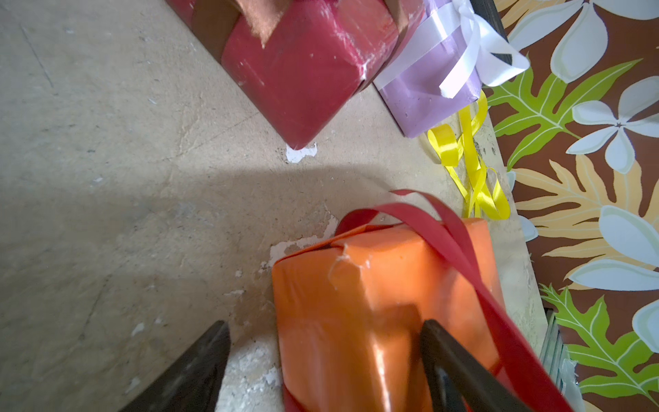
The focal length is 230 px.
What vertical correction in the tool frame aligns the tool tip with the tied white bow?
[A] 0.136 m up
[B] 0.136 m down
A
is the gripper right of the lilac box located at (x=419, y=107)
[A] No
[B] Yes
A
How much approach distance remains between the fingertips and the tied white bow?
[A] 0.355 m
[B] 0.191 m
B
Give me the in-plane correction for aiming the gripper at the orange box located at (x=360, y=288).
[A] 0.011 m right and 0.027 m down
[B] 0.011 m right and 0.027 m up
B
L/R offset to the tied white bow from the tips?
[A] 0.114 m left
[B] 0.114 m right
B
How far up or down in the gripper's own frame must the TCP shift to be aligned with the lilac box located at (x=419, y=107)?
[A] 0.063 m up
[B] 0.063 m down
A
